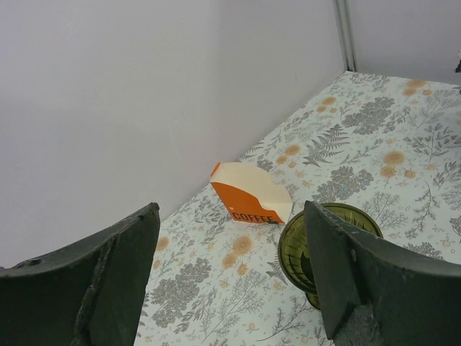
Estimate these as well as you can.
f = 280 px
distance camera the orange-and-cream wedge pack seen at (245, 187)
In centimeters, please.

55.1 cm

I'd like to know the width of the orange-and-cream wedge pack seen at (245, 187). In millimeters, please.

158 mm

